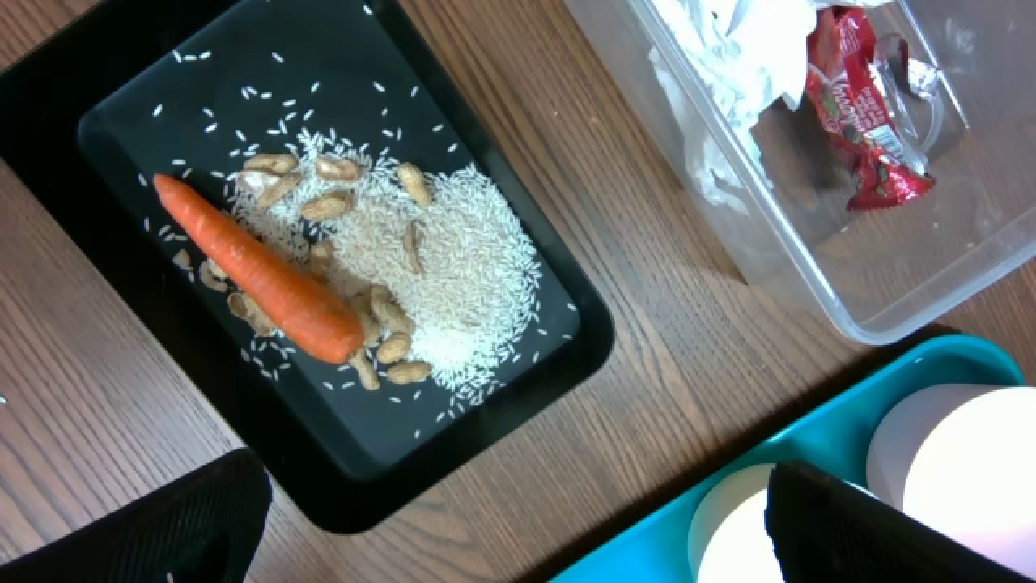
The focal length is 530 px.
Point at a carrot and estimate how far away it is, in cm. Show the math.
Position in the image: (314, 318)
Edges: (155, 176), (352, 352)
Size in the image = √((352 - 155)² + (352 - 176)²) = 264 px
Real size ≈ 13.5 cm
Distance = focal length × real size / size in the image = 530 × 13.5 / 264 = 27.1 cm
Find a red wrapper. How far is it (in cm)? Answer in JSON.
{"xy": [844, 91], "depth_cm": 25.6}
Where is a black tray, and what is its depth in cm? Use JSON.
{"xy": [350, 483], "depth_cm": 30.3}
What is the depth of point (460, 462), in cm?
27.9
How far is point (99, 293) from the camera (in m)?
0.282
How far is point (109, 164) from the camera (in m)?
0.273
